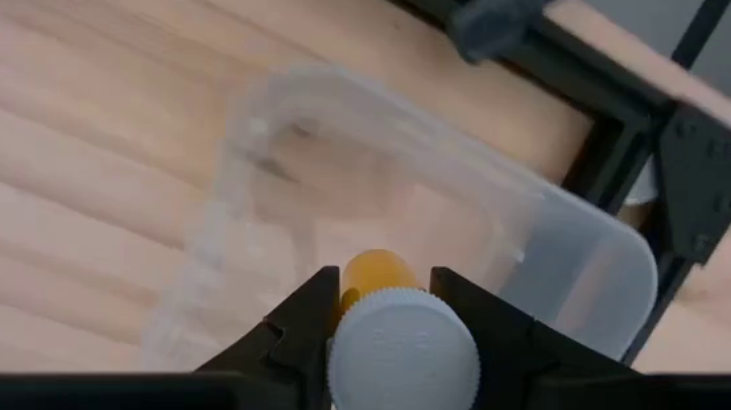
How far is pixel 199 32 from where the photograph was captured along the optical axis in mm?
169

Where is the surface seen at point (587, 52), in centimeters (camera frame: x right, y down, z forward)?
(9.3, -6.4, 18.2)

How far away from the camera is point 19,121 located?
164 mm

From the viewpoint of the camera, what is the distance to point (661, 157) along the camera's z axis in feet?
0.64

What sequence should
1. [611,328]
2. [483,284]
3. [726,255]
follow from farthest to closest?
[726,255], [483,284], [611,328]

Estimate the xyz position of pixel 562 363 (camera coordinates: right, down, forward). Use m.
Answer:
(0.028, 0.022, 0.061)

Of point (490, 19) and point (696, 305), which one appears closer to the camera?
point (490, 19)

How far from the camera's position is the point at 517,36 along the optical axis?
17.5 centimetres

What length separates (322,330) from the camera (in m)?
0.07

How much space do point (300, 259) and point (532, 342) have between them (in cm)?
14.2

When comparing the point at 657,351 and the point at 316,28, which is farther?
the point at 657,351

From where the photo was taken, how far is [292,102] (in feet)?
0.60

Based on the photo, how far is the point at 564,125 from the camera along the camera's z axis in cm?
20.8

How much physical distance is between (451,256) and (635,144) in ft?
0.32

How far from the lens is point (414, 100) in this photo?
7.56 inches

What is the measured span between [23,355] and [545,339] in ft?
0.72

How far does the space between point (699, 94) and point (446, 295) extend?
0.671ft
